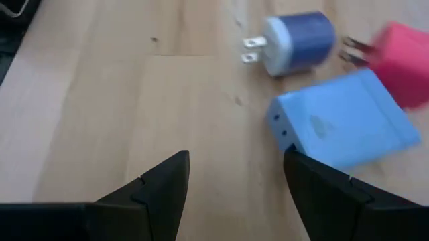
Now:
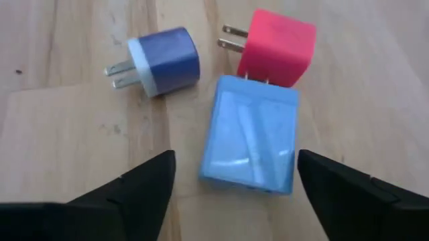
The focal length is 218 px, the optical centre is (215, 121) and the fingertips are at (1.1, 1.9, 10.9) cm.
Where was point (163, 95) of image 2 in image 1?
[282, 77]
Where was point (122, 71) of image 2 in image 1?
[255, 47]
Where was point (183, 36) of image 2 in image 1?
[322, 21]
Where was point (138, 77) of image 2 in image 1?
[270, 55]
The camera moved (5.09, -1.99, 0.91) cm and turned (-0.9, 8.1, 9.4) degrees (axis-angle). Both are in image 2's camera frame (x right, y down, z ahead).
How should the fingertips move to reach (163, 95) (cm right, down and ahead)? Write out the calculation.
In image 1: (282, 77)
Lens distortion: small
Without the rotation = (282, 77) rotated by (0.9, -8.1, -9.4) degrees = (242, 67)
Disparity in x = 242 - 163 = 79 px
Pixels from centre = 242 - 215 = 27 px
Depth = (focal length * move right - pixels from centre * move ahead) / disparity = (218 * 5.09 - 27 * 0.91) / 79 = (1109.62 - 24.57) / 79 = 1085.05 / 79 = 13.7 cm
Right of the camera = (x - centre x) * depth / focal length = (163 - 215) * 13.7 / 218 = -3.3 cm
Down from the camera = (y - centre y) * depth / focal length = (95 - 121) * 13.7 / 218 = -1.6 cm
From the fingertips = (right, down, depth) - fingertips = (-3.3, -1.6, 13.7) - (1.1, 1.9, 10.9) = (-4.4, -3.5, 2.8) cm
Would the fingertips close on that exact spot? no
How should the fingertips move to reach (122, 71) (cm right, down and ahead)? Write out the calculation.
In image 1: (255, 47)
Lens distortion: small
Without the rotation = (255, 47) rotated by (0.9, -8.1, -9.4) degrees = (211, 41)
Disparity in x = 211 - 122 = 89 px
Pixels from centre = 211 - 215 = -4 px
Depth = (focal length * move right - pixels from centre * move ahead) / disparity = (218 * 5.09 - (-4) * 0.91) / 89 = (1109.62 - (-3.64)) / 89 = 1113.26 / 89 = 12.5 cm
Right of the camera = (x - centre x) * depth / focal length = (122 - 215) * 12.5 / 218 = -5.3 cm
Down from the camera = (y - centre y) * depth / focal length = (71 - 121) * 12.5 / 218 = -2.9 cm
From the fingertips = (right, down, depth) - fingertips = (-5.3, -2.9, 12.5) - (1.1, 1.9, 10.9) = (-6.4, -4.8, 1.6) cm
Would the fingertips close on that exact spot? no
